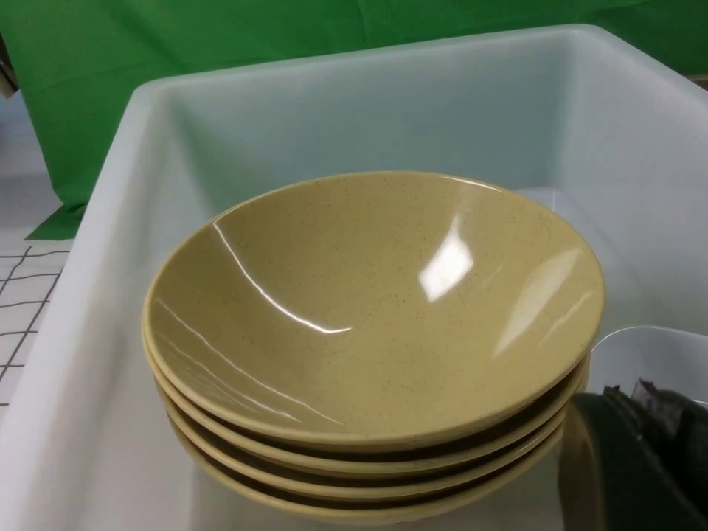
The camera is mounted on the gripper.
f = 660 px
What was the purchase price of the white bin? The price of the white bin cannot be determined from the photo.
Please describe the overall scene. A stack of glossy, tan, speckled bowls rests inside a white plastic bin. Behind the bin hangs a green cloth, and a white surface with a dark grid of lines is visible at the left. Part of a dark object, likely the gripper, appears in the lower right corner.
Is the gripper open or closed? It cannot be determined from this view.
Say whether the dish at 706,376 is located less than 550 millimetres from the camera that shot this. yes
